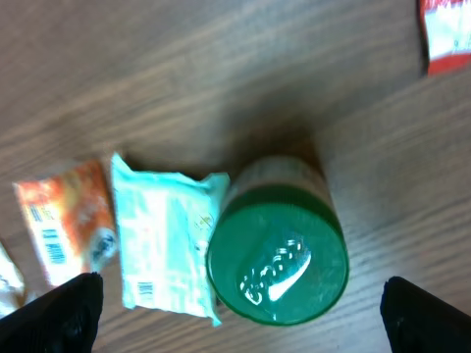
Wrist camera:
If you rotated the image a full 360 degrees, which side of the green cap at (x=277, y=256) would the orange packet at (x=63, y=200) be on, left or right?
Left

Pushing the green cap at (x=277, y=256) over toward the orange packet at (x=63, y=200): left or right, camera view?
Left

